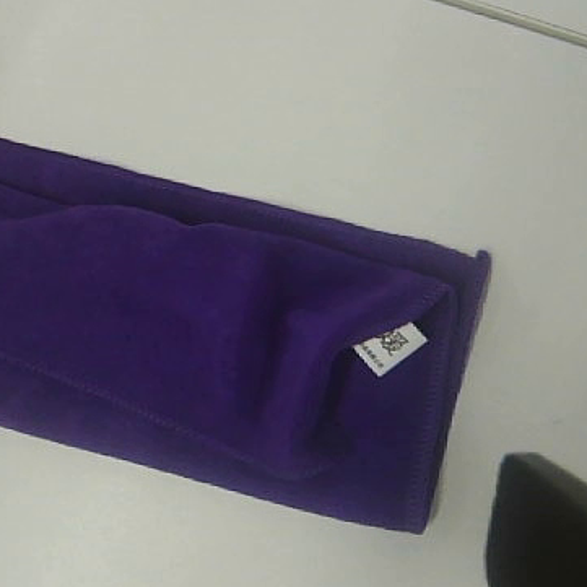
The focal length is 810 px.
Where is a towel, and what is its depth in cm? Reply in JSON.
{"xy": [135, 327], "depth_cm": 34.7}
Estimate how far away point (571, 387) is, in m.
0.32
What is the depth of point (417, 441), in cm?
31.8
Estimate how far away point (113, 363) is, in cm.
34.8
